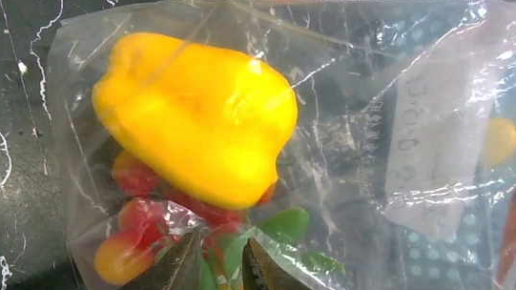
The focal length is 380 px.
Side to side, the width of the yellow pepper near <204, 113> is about 9 cm.
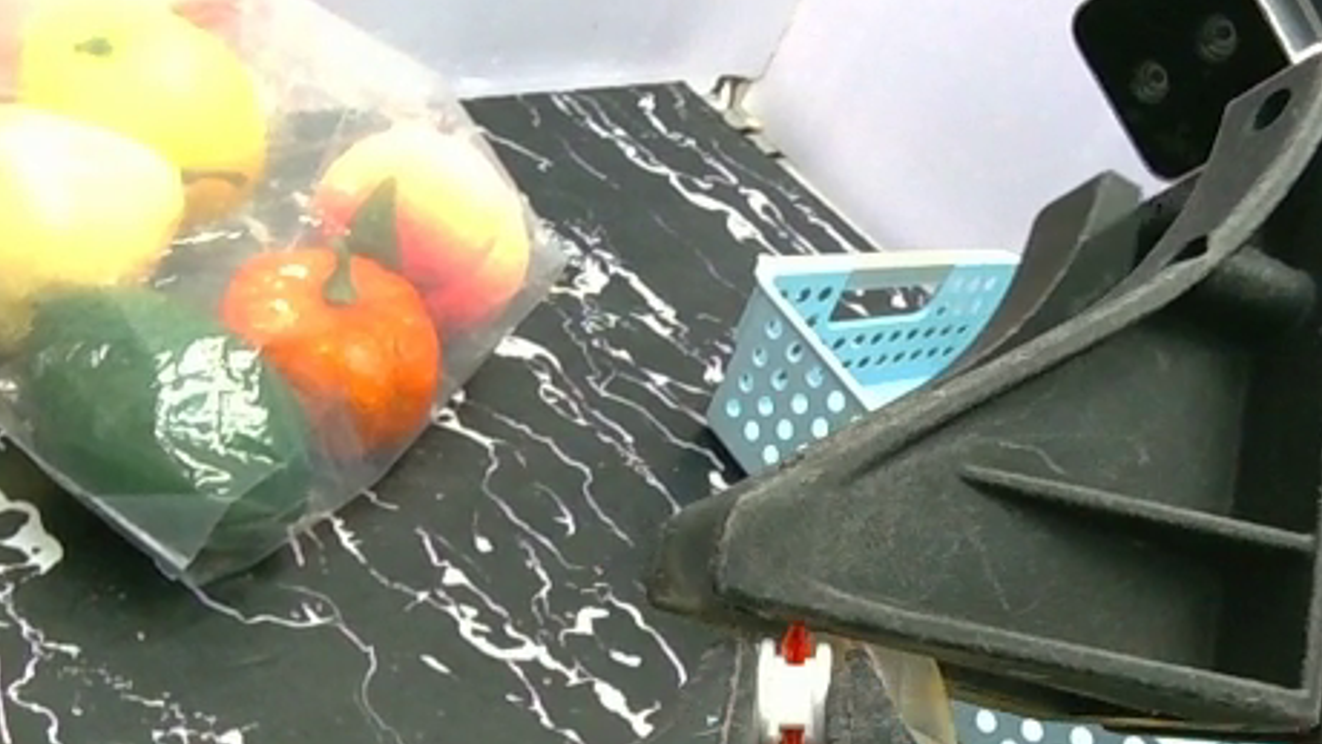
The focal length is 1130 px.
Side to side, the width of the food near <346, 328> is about 7 cm.
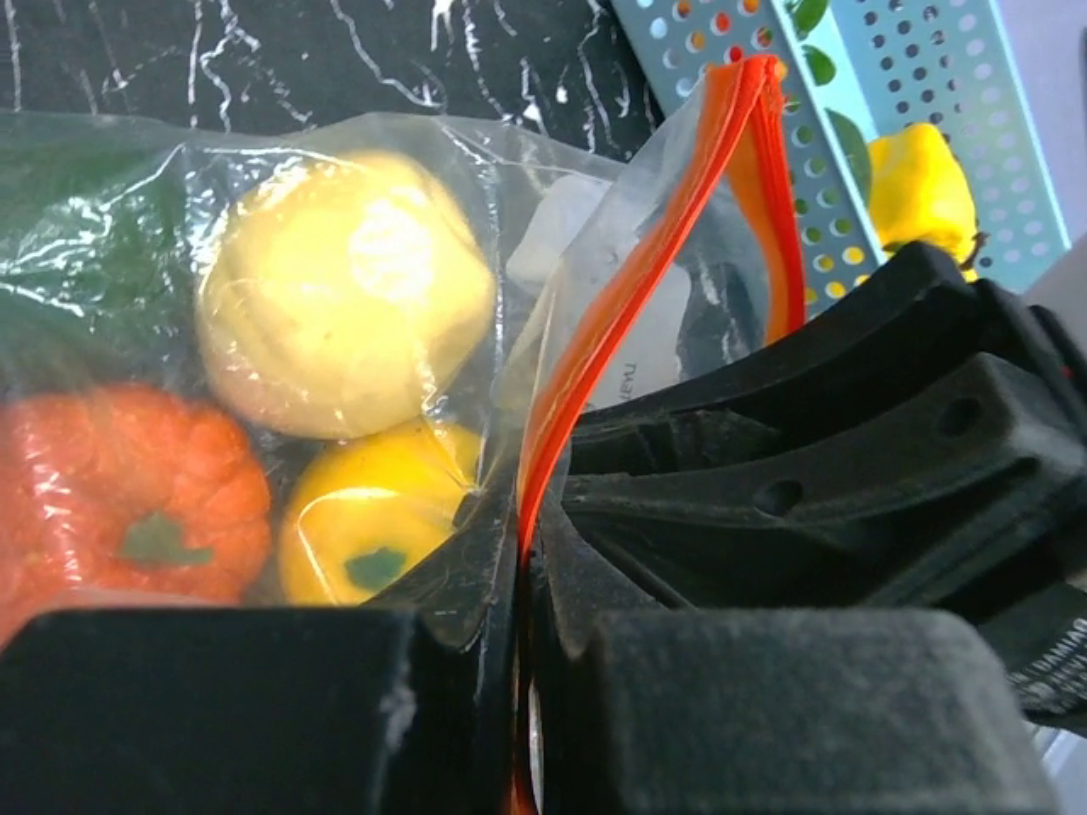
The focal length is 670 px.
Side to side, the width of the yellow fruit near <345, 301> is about 8 cm.
